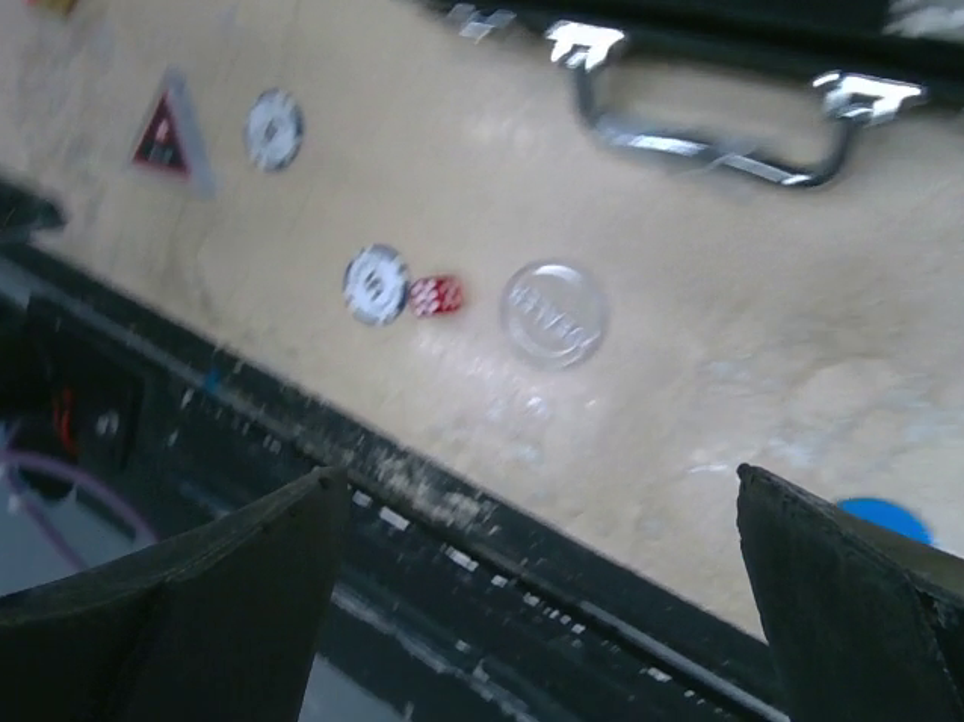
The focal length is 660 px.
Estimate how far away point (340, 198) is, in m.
0.346
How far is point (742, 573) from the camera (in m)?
0.288
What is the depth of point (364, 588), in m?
0.373
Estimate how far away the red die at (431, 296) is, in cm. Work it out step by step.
True size ≈ 2.6 cm
Edge pixels: (410, 296), (463, 296)
Apparent size = 463 - 410 = 53 px
Distance = focal length · true size / apparent size = 660 · 2.6 / 53 = 32.4 cm
